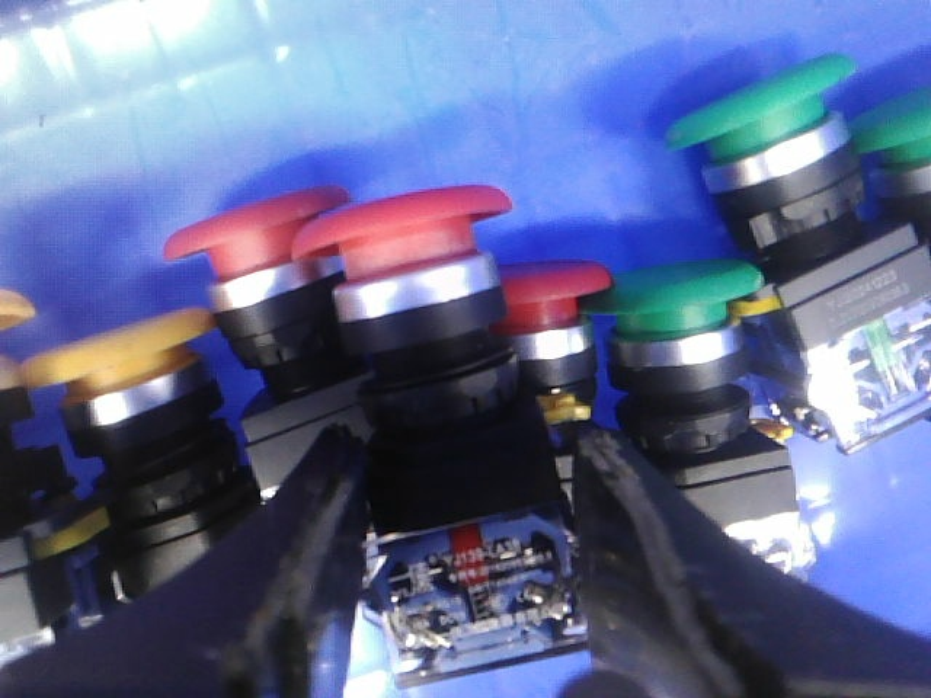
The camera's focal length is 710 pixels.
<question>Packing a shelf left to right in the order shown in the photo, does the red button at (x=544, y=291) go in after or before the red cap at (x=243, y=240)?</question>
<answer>After</answer>
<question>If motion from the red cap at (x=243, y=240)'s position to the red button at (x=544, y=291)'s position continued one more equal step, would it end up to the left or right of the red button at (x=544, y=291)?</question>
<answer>Right</answer>
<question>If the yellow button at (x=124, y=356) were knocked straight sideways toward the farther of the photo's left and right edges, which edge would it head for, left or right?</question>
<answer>Right</answer>
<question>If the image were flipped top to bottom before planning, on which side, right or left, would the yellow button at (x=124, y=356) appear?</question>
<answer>Left</answer>
